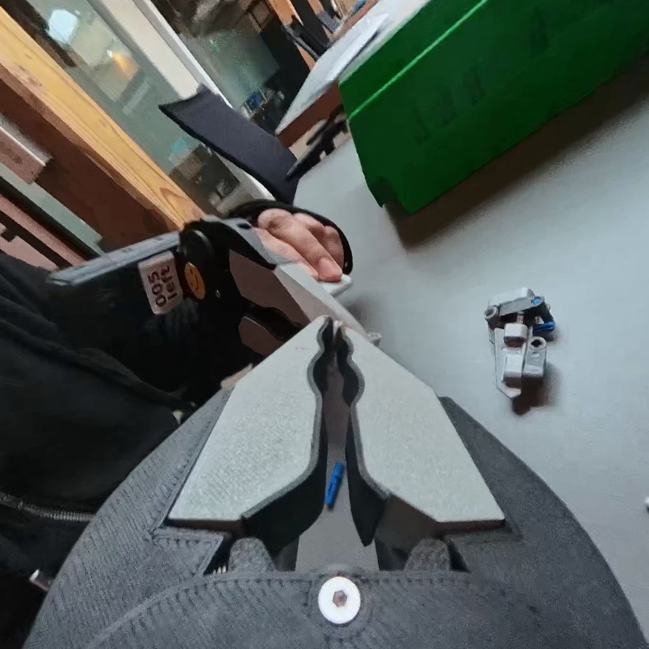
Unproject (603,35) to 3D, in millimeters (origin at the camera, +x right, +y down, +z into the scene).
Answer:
(199, -203, 264)

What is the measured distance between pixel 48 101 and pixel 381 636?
1069mm

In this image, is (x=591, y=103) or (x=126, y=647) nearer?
(x=126, y=647)

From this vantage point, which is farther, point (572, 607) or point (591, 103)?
point (591, 103)

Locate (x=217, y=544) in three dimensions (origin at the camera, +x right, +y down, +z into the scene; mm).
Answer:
(-18, 38, 57)

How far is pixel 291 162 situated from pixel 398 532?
5.037ft

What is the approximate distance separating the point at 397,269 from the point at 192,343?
26.5cm

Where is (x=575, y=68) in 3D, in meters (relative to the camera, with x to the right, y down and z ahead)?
(0.189, -0.189, 0.276)

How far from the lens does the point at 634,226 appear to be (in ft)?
0.606

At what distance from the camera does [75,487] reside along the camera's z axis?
29.3 centimetres

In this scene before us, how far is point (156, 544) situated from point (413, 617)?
43mm

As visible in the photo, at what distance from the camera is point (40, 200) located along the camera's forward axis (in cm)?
199.8

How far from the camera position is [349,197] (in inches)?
19.76

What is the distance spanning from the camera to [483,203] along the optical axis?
0.946 feet

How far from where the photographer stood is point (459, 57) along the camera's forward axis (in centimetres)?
26.6

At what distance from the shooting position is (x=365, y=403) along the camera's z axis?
90 mm

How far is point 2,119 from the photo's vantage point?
779mm

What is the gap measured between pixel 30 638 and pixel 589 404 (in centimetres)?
18.0

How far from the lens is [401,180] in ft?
1.056

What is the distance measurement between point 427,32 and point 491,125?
0.667 ft
